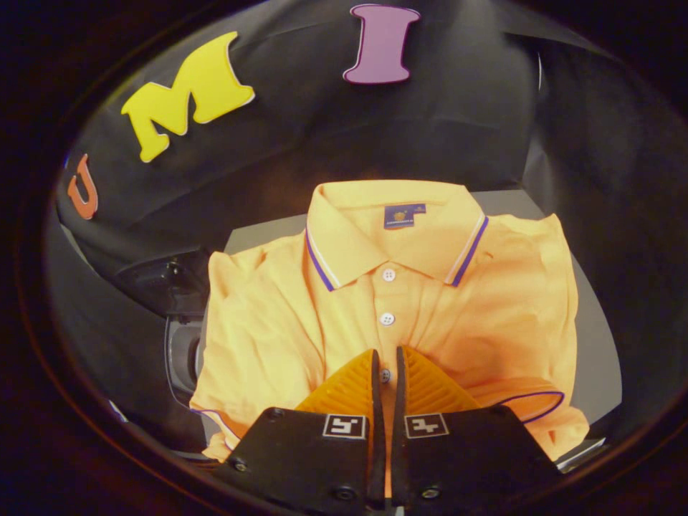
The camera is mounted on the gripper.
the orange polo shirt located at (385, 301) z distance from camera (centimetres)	15.4
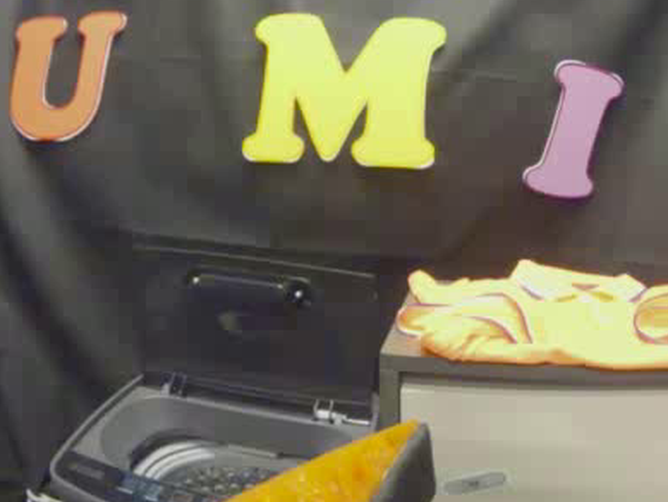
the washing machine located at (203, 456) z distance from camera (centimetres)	76.7
